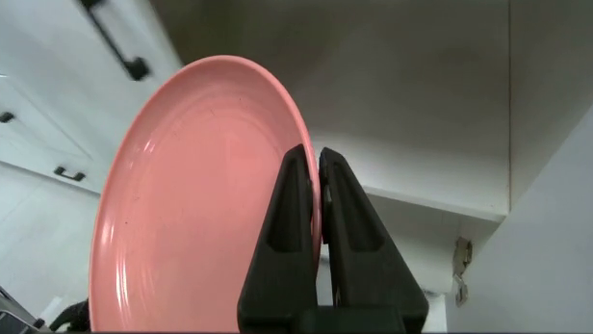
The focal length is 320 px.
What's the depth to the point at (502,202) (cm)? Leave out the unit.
36

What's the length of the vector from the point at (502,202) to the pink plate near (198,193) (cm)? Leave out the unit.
35

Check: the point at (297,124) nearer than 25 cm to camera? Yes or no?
yes

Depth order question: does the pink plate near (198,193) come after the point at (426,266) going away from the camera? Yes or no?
no

